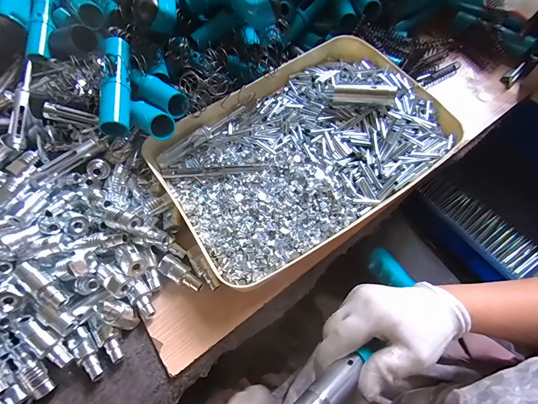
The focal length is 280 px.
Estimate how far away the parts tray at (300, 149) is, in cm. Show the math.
Endpoints: (186, 225), (423, 86)
Physical size ≈ 33.3 cm
Apparent size = sqrt((423 - 186)^2 + (225 - 86)^2) = 275 px
Distance from the camera = focal length * physical size / apparent size = 280 * 33.3 / 275 = 33.9 cm
